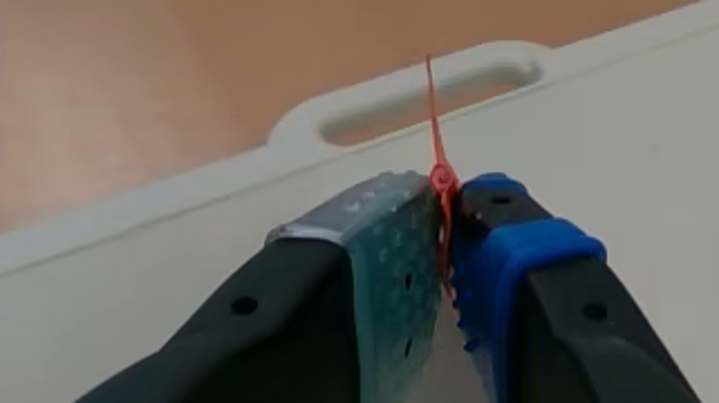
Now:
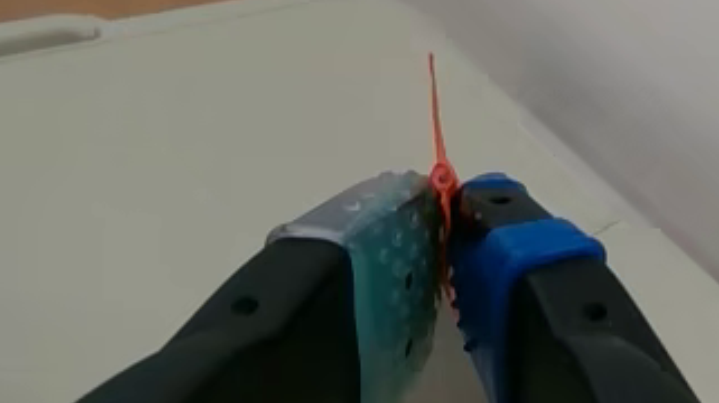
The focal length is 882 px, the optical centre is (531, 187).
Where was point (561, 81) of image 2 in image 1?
out of view
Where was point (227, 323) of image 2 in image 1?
on the gripper
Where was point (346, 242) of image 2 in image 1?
on the gripper
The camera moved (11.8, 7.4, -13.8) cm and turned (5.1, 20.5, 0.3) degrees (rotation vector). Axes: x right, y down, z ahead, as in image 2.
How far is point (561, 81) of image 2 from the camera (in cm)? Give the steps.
In image 1: out of view, so can't triangulate
Estimated depth ≈ 75.4 cm
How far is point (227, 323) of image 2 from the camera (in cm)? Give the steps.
In image 1: it moves with the camera, so can't triangulate
Estimated depth ≈ 8.5 cm
